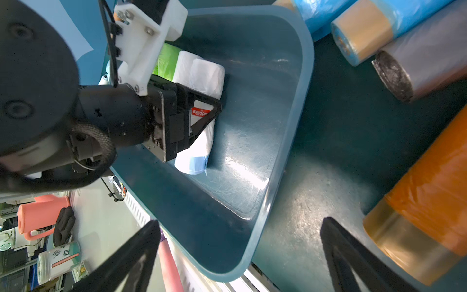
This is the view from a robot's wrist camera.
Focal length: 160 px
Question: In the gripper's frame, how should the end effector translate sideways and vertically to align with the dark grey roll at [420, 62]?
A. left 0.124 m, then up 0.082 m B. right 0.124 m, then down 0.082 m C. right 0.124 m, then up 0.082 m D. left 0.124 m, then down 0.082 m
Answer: C.

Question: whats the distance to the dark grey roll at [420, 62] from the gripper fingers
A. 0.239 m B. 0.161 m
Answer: B.

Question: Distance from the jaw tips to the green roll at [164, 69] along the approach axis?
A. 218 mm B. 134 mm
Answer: A.

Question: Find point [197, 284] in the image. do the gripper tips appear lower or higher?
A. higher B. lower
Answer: A.

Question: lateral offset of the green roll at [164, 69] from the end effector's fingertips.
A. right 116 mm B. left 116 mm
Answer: B.

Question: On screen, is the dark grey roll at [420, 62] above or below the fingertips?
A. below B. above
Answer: B.

